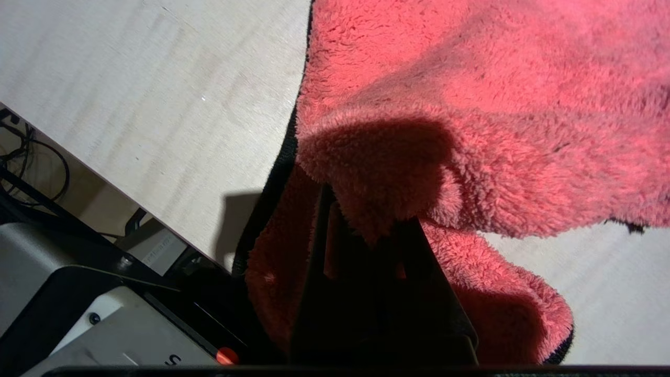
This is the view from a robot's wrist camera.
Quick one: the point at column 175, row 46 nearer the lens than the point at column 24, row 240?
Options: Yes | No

Yes

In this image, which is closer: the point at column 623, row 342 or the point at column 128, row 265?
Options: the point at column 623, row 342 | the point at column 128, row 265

the point at column 623, row 342

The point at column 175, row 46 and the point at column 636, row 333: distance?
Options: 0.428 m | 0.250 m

0.250 m

